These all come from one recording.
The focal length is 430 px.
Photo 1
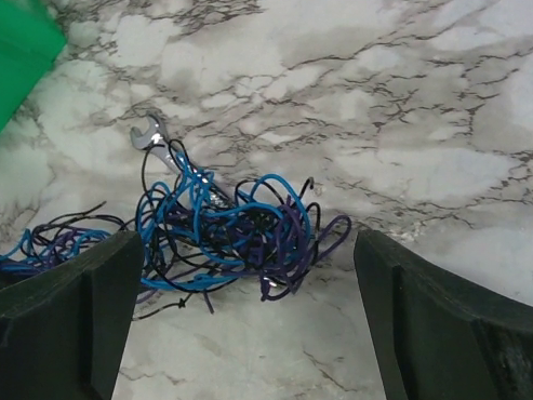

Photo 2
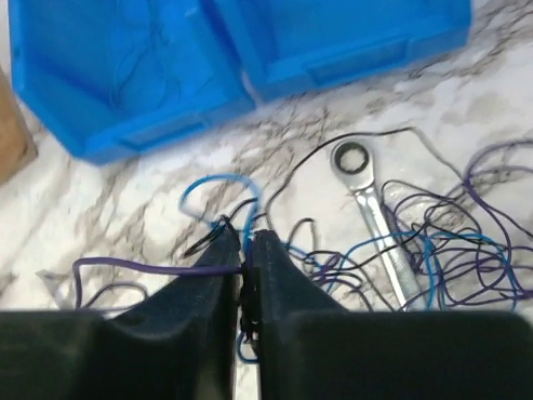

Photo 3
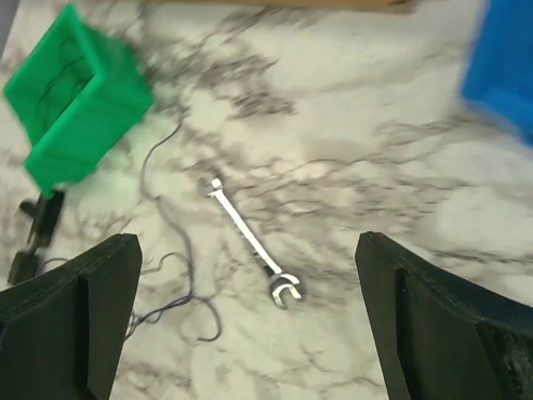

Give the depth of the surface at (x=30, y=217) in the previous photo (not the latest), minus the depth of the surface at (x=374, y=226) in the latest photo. 9.2 cm
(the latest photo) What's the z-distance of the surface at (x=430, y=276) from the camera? 9.9 cm
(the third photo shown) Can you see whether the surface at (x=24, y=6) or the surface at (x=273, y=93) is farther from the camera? The surface at (x=24, y=6)
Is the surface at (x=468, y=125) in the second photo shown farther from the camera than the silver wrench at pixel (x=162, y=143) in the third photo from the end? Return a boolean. True
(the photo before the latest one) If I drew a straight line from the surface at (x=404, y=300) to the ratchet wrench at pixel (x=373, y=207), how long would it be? 6.9 cm
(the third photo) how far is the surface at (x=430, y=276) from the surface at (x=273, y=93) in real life 30.8 cm
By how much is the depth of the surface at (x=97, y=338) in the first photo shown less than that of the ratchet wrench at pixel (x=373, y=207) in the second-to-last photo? 20.7 cm
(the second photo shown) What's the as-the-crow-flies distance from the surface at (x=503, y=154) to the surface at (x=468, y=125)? 3.2 cm
